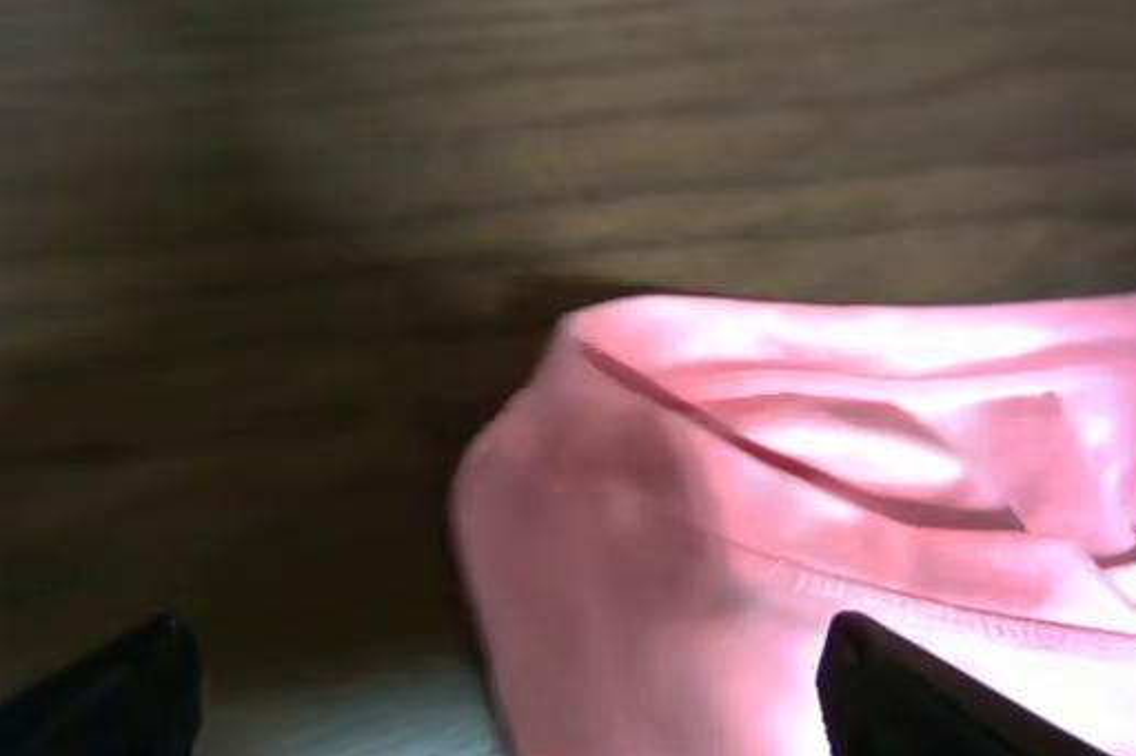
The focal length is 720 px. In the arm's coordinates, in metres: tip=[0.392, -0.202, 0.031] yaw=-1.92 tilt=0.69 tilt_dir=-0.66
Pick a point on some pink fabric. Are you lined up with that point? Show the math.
Pink fabric: at (753, 468)
Going straight down, the gripper lands at: (444, 620)
Error right in the image ~ 0.063 m
Error up in the image ~ 0.029 m
Image right, in the arm's axes = (cos(yaw), sin(yaw)) = (cos(-1.92), sin(-1.92)) = (-0.342, -0.940)
Image up, in the arm's axes = (-sin(yaw), cos(yaw)) = (0.940, -0.342)
Move = error right * image right + error up * image up = 0.063 * (-0.342, -0.940) + 0.029 * (0.940, -0.342) = (0.006, -0.069) m
New position = tip + move = (0.392, -0.202) + (0.006, -0.069) = (0.398, -0.271) m
Length of the move = sqrt(0.006**2 + (-0.069)**2) = 0.069 m
Lined up (within 0.02 m)? 0.069 >= 0.02, so no
